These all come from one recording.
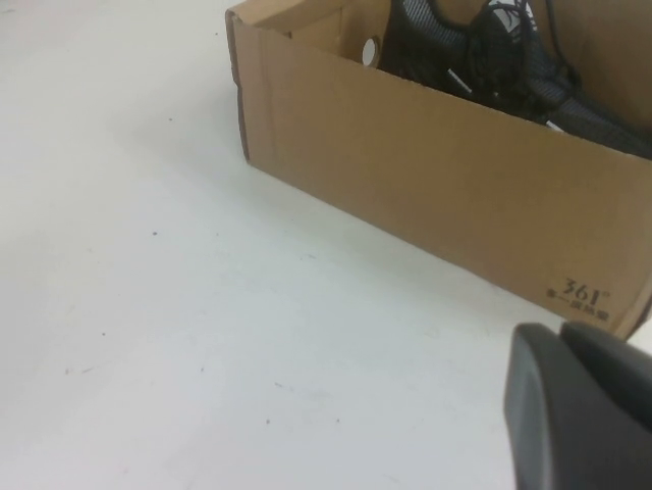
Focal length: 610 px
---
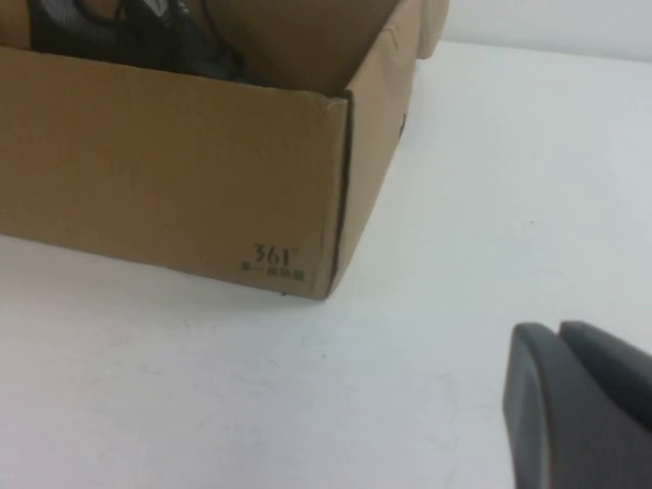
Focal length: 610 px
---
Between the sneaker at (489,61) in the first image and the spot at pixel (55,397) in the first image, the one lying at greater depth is the sneaker at (489,61) in the first image.
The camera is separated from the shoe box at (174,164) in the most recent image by 0.317 metres.
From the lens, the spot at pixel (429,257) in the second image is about 0.382 metres away.
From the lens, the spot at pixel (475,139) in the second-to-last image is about 0.351 metres away.
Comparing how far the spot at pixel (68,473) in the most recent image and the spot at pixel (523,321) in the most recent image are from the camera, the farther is the spot at pixel (523,321) in the most recent image.
